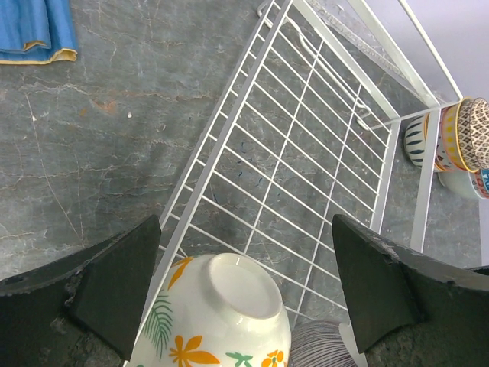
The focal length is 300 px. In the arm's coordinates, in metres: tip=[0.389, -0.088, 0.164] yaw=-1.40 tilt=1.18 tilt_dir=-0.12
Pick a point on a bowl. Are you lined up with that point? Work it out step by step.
Bowl: at (218, 313)
Where the gripper would land if lowered vertically: (152, 233)
Gap right in the image ≈ 0.000 m
Gap up in the image ≈ -0.049 m
Image right, in the arm's axes = (cos(yaw), sin(yaw)) = (cos(-1.40), sin(-1.40)) = (0.170, -0.985)
Image up, in the arm's axes = (-sin(yaw), cos(yaw)) = (0.985, 0.170)
Move = gap right × image right + gap up × image up = 0.000 × (0.170, -0.985) + (-0.049) × (0.985, 0.170) = (-0.048, -0.008) m
New position = tip + move = (0.389, -0.088) + (-0.048, -0.008) = (0.341, -0.096) m
Length of the move = √((-0.048)² + (-0.008)²) = 0.049 m
Lined up (within 0.02 m)? 0.049 ≥ 0.02, so no
